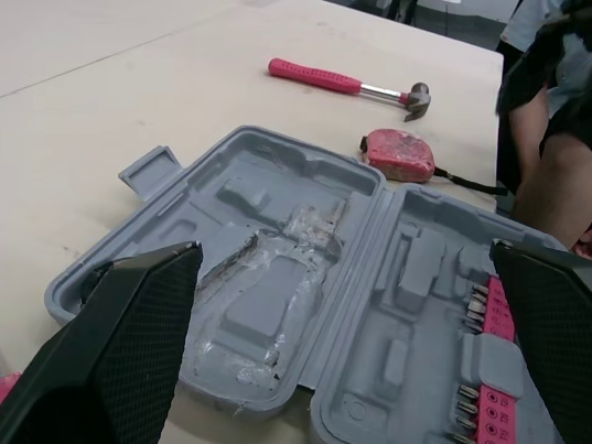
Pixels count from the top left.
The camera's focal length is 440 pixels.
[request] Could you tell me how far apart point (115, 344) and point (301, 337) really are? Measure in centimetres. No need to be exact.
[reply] 16
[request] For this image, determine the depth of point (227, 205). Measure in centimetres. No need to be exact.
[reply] 28
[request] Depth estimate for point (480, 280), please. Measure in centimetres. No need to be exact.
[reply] 26
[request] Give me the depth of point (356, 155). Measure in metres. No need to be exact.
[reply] 0.38
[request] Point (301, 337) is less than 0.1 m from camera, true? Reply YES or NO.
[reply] NO
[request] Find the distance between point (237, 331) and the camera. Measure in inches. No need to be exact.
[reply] 8
